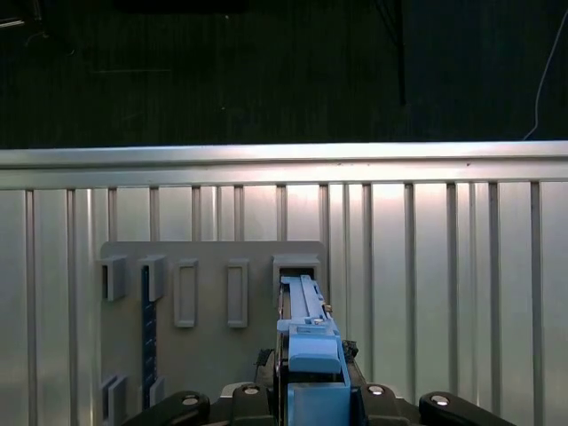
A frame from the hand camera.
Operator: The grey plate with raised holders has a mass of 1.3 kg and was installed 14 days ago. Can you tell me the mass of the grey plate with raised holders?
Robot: The grey plate has a mass of 1.3 kg.
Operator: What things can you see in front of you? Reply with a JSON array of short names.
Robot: ["grey plate with raised holders", "ridged silver surface", "light blue gripper fingers", "dark blue strip", "thin cable"]
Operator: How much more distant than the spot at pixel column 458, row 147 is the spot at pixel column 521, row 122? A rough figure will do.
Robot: about 82 centimeters
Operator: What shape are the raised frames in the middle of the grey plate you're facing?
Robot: Upright rectangles
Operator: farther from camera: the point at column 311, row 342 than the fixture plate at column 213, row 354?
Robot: no
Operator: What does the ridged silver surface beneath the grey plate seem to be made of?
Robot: Metal, probably aluminium
